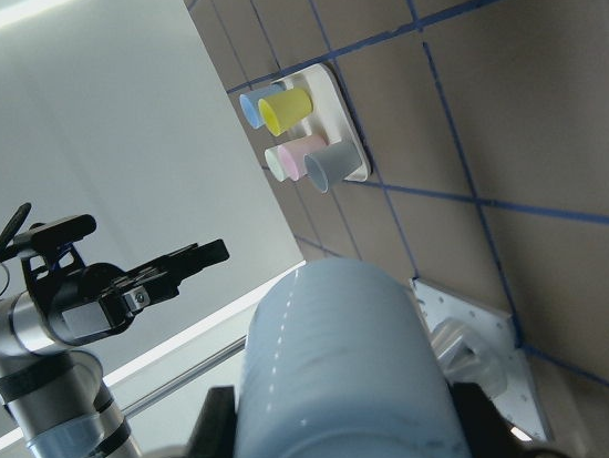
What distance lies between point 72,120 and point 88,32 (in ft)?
1.191

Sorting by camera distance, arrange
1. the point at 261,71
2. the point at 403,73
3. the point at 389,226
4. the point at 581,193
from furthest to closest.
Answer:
1. the point at 261,71
2. the point at 389,226
3. the point at 403,73
4. the point at 581,193

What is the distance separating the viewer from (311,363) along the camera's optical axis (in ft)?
0.446

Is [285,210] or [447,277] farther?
[285,210]

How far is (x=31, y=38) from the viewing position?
2035 mm

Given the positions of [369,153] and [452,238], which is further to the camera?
[369,153]

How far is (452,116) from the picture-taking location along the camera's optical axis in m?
0.647

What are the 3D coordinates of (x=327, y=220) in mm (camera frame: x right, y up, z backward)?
(56, 22, -1265)

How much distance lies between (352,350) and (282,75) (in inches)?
38.37

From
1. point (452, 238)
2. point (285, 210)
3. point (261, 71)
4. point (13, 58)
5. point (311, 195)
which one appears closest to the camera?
point (452, 238)

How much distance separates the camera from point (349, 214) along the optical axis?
3.689ft

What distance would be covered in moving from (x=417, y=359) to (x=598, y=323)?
1.838 ft

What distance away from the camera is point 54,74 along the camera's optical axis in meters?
2.094

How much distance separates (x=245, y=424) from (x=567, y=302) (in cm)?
60.2

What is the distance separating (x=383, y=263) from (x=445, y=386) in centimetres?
95.9

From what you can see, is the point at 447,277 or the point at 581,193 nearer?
the point at 581,193

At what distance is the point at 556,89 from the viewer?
489 mm

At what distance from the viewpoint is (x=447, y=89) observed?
2.055 feet

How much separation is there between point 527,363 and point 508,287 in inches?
5.43

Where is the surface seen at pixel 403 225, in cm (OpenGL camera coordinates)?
(17.7, 0.6, -91.9)

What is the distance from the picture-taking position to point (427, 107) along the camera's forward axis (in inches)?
26.79

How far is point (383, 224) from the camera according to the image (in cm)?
99.1

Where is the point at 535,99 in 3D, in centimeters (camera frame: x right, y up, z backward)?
(23.3, 13.1, -51.6)
